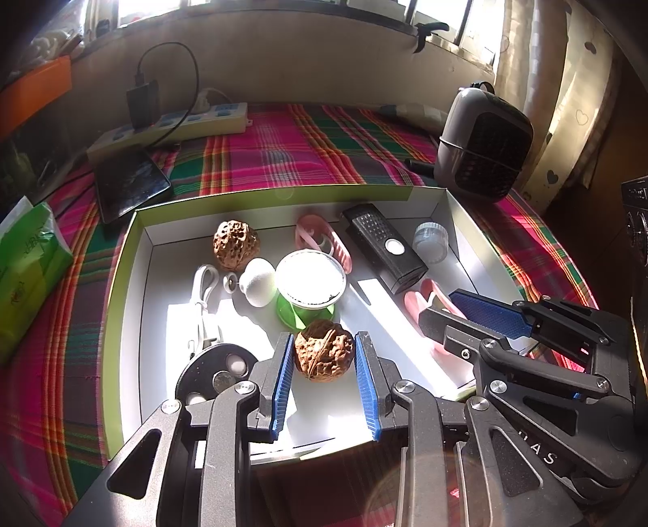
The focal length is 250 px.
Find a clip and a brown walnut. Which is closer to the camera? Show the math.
Clip: at (417, 304), depth ≈ 14.3 cm
Brown walnut: at (324, 351), depth ≈ 10.6 cm
Compare the depths: 10.6 < 14.3
Answer: brown walnut
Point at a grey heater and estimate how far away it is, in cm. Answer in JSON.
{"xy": [482, 142], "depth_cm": 19.4}
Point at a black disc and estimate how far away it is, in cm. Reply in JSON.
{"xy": [219, 373], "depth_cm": 8.9}
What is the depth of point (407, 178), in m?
0.257
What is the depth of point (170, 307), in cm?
12.9
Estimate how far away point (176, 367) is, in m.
0.110
